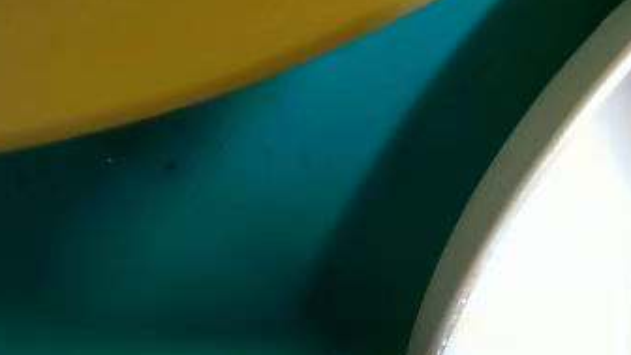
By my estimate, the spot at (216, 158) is 0.08 meters from the camera.
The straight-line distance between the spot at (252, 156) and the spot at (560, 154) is 0.04 meters.
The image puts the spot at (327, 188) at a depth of 0.08 meters.
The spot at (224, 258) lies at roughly 0.09 meters from the camera.
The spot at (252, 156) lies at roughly 0.08 meters from the camera.
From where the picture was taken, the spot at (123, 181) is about 0.08 meters away.
